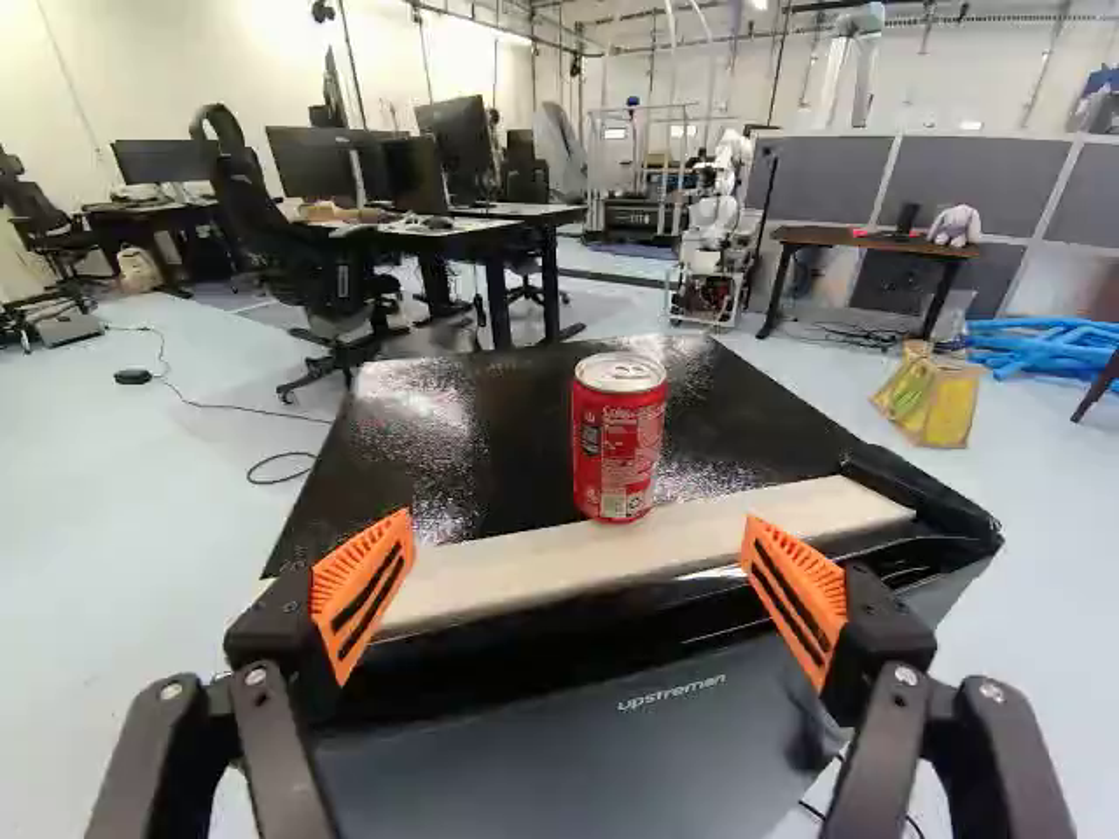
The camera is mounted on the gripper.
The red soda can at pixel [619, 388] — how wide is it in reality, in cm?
5.4 centimetres
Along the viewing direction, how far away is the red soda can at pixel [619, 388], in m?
0.229 metres
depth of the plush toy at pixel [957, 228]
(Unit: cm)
222.9 centimetres
